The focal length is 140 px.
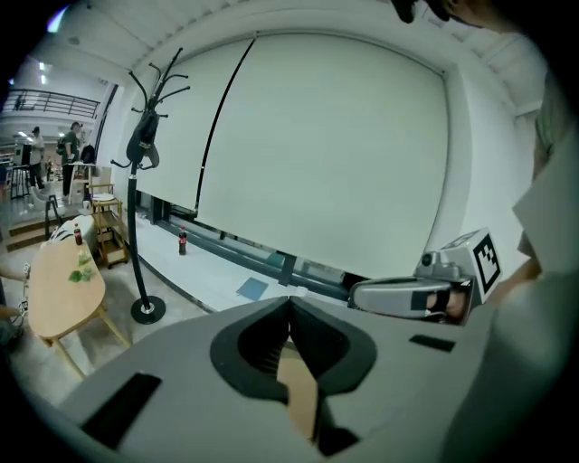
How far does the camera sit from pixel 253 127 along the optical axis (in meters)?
0.79

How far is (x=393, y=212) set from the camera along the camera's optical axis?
2.390 feet

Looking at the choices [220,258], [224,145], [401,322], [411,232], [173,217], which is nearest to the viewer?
[401,322]

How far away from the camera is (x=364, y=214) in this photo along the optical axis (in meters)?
0.77

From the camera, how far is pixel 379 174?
70.5 centimetres

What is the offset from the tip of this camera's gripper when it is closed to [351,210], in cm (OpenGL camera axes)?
(36.5, 17.9, -66.9)

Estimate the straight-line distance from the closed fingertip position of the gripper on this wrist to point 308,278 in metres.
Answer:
1.07

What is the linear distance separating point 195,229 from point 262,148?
4.175 ft

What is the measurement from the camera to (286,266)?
0.98m

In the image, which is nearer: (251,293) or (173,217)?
(251,293)

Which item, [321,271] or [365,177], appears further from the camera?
[321,271]

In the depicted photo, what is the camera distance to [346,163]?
0.73 m

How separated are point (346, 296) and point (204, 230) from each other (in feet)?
5.54

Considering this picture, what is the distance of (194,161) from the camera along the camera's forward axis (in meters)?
0.93

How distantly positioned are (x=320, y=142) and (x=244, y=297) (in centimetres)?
107.8

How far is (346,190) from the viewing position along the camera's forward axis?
0.76 meters

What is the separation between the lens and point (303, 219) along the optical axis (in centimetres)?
84.4

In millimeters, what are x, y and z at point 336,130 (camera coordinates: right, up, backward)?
(284, 616, -703)

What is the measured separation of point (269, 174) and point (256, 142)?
0.25m

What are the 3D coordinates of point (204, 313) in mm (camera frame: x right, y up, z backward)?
(-705, -688, -932)

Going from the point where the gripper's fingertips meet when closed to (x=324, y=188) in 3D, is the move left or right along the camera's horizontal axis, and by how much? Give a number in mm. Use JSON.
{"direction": "right", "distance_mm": 200}

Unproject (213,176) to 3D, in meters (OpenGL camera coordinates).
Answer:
(-0.579, 0.412, -0.917)

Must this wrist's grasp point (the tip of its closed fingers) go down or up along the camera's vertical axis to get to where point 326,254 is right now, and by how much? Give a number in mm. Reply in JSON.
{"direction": "down", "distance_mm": 98}

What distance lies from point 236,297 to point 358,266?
2.717 ft

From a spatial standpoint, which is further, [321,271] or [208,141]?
[321,271]

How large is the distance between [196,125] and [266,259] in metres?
1.38

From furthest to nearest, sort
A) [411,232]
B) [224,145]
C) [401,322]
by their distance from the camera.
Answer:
1. [224,145]
2. [411,232]
3. [401,322]
